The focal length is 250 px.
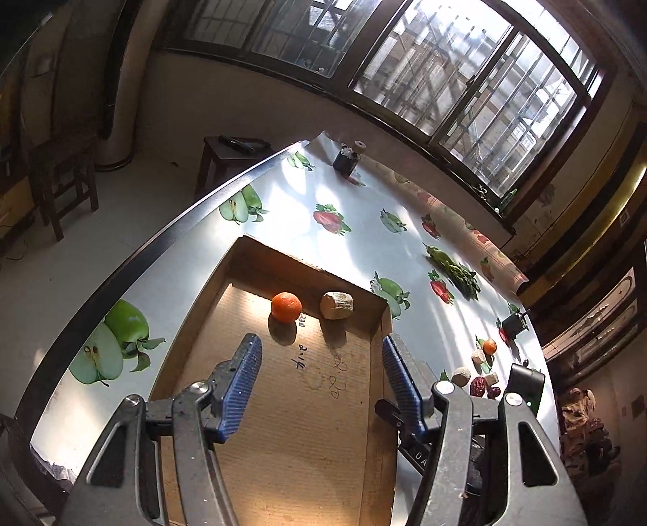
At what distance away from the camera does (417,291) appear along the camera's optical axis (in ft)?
1.389

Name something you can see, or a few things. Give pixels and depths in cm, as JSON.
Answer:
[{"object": "pale beige rough-cut chunk", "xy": [336, 305], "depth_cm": 27.2}, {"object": "small round orange citrus fruit", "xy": [286, 307], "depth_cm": 24.7}]

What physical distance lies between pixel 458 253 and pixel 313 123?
979 millimetres

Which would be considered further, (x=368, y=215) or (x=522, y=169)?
(x=522, y=169)

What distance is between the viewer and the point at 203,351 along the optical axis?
201mm

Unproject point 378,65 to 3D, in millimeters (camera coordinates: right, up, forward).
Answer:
(303, 1127, 981)

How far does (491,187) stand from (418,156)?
0.564m

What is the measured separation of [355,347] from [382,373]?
4.7cm

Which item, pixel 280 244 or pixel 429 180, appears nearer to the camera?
pixel 280 244

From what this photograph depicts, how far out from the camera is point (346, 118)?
109.2 cm

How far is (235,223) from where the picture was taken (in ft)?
1.026

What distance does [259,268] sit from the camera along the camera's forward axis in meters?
0.288

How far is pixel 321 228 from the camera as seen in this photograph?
41.3 cm

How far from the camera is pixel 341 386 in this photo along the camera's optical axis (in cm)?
24.2

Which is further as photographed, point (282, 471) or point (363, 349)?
point (363, 349)

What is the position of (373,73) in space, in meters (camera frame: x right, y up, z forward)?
(0.279, 1.090, 1.021)

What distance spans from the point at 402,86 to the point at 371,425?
1.480 metres

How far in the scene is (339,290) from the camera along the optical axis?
0.300m
